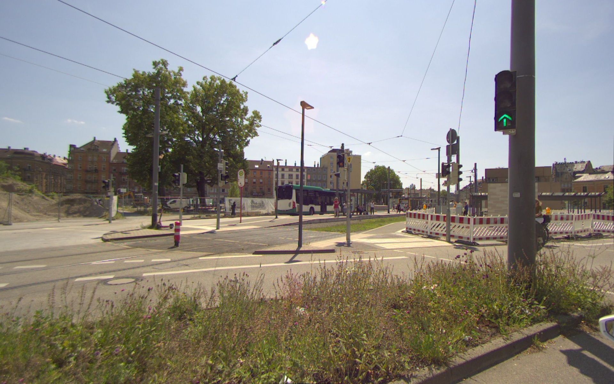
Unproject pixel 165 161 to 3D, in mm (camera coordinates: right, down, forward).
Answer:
(-19334, -4170, 42177)

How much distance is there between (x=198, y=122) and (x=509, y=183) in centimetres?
5162

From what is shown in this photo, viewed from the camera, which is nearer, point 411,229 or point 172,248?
point 172,248

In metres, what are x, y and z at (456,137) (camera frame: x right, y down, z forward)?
(12.74, -4.72, 27.18)

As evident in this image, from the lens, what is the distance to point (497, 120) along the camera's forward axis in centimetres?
455

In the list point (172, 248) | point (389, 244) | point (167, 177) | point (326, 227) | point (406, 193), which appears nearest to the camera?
point (172, 248)

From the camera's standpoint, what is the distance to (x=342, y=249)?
32.6 ft

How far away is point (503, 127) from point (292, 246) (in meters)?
6.73

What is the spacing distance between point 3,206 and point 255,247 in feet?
88.3

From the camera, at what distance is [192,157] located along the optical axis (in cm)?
4255

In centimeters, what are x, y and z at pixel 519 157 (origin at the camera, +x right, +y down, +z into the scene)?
(305, -51, 457)

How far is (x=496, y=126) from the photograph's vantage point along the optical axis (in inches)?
181

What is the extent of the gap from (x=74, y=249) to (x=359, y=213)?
26.4m

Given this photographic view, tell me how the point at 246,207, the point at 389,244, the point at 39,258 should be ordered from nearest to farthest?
the point at 39,258, the point at 389,244, the point at 246,207

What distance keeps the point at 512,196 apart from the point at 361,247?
6255mm

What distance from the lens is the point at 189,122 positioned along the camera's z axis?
172 feet

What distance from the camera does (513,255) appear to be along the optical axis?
15.0 ft

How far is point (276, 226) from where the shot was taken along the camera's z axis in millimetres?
18883

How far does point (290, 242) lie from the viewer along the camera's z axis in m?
10.6

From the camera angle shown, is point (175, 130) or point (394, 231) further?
point (175, 130)

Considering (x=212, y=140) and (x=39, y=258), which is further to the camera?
(x=212, y=140)

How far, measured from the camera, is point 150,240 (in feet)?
38.2

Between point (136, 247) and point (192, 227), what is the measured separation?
23.1 feet
